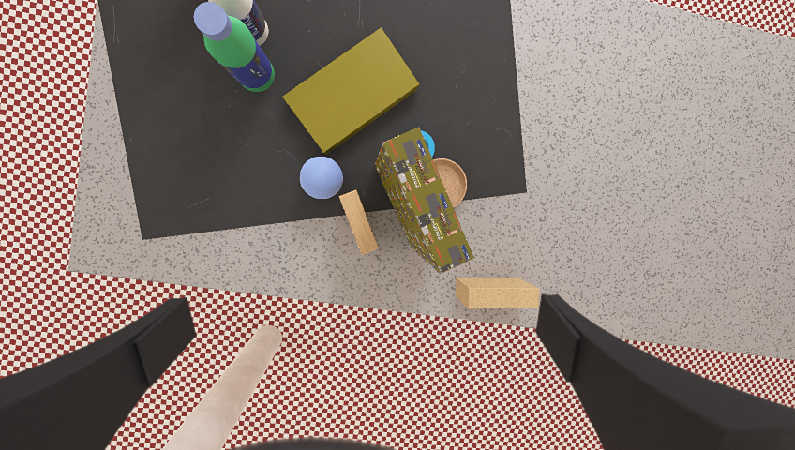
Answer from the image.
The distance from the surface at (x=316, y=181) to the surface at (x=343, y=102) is 11.7 cm.
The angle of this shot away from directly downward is 7 degrees.
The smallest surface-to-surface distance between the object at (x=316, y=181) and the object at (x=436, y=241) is 4.7 cm.
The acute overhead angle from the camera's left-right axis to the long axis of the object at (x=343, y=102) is 36 degrees.
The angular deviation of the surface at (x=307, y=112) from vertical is 90 degrees.
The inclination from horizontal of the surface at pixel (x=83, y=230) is 0 degrees.
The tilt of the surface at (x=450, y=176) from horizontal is 0 degrees.
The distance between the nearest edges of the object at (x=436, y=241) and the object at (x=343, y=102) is 5.1 cm.
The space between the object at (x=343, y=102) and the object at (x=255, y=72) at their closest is 2.9 cm.
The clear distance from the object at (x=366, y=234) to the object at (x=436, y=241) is 3.9 cm.
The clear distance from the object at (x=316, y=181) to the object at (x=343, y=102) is 0.6 cm.
